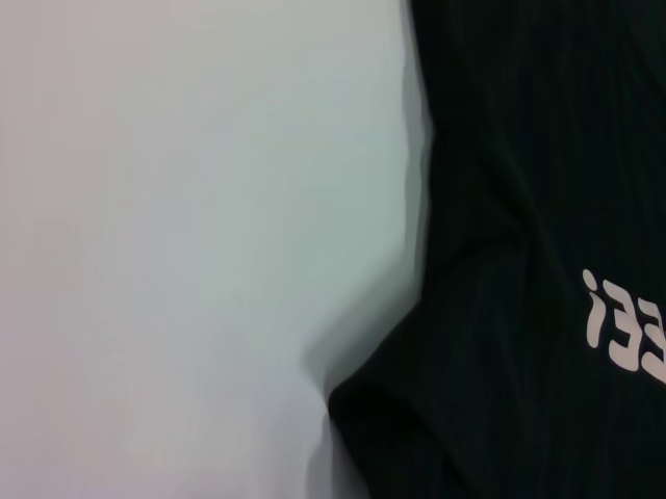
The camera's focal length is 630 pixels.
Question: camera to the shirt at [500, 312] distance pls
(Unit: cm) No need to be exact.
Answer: The shirt at [500, 312] has a depth from the camera of 29 cm.

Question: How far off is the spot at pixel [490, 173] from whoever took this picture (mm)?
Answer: The depth of the spot at pixel [490, 173] is 314 mm.

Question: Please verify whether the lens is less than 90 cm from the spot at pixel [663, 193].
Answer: Yep.

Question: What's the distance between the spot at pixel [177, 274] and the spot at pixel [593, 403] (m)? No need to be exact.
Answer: A string stretched from the spot at pixel [177, 274] to the spot at pixel [593, 403] would measure 0.24 m.

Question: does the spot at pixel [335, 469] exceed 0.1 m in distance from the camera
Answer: Yep.

